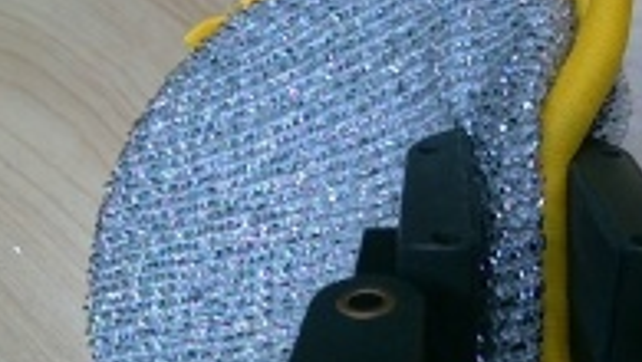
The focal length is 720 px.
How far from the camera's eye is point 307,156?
101mm

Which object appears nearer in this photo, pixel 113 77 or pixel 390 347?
pixel 390 347

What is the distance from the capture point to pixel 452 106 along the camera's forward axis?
9.3 cm

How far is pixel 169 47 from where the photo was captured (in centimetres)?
19.9

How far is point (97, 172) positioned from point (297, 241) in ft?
0.36

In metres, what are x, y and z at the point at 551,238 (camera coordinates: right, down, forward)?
(0.029, 0.007, 0.088)

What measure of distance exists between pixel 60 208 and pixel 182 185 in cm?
9.5

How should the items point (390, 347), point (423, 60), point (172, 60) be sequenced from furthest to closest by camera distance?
point (172, 60)
point (423, 60)
point (390, 347)

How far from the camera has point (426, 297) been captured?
0.242 feet

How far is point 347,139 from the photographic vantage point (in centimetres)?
9.9

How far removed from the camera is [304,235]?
0.10 metres

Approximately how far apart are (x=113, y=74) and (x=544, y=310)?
150mm

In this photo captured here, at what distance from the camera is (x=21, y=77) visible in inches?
8.43

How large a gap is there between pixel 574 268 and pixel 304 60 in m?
0.05

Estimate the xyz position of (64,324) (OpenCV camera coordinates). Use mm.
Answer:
(-60, 34, 186)

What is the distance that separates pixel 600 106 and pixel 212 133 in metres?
0.06

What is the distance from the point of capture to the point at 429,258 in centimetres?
7.3

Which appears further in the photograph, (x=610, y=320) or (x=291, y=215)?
(x=291, y=215)

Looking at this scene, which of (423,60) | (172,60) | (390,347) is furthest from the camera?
(172,60)

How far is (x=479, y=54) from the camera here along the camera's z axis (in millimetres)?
93

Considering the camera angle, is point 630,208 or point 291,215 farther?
point 291,215

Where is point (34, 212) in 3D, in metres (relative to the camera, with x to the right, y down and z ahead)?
(-0.071, 0.008, 0.199)

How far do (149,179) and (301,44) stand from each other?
3.3 cm
